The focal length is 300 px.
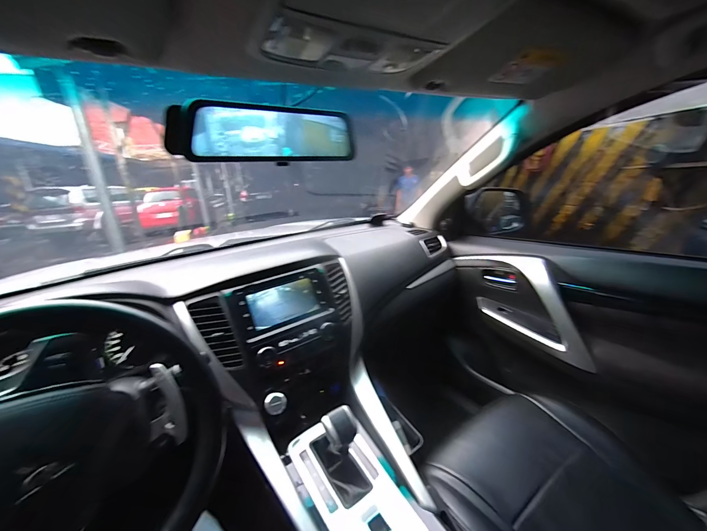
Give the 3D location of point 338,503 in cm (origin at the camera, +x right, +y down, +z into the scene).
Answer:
(-2.8, 44.1, 55.4)

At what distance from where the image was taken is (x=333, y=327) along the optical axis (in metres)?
0.72

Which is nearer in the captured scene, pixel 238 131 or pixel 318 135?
pixel 238 131

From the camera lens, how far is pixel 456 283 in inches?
44.73

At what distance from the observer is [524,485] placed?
643 mm

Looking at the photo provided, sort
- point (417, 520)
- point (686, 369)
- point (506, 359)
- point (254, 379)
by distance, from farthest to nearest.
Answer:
1. point (506, 359)
2. point (686, 369)
3. point (254, 379)
4. point (417, 520)

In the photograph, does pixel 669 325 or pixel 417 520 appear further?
pixel 669 325

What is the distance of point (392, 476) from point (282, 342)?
35.0 cm

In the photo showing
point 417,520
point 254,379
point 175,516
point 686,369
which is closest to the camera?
point 175,516

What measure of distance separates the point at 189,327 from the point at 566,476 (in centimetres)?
88.6

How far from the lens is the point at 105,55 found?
257 mm

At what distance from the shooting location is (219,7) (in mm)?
229

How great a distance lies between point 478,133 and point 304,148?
677 millimetres

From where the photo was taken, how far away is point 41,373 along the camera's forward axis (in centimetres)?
35.6

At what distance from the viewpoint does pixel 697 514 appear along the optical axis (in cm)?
63.2

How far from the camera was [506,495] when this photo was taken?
62.7cm

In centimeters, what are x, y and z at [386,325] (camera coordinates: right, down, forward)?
(11.2, 20.6, 102.3)

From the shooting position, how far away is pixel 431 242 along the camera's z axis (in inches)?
42.75

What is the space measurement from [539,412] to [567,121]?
0.72 metres

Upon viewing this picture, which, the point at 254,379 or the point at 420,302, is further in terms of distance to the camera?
the point at 420,302

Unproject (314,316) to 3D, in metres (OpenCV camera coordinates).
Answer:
(-0.093, 0.121, 0.711)

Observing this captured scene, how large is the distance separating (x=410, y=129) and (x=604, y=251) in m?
0.80

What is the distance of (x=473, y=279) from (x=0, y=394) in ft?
3.70
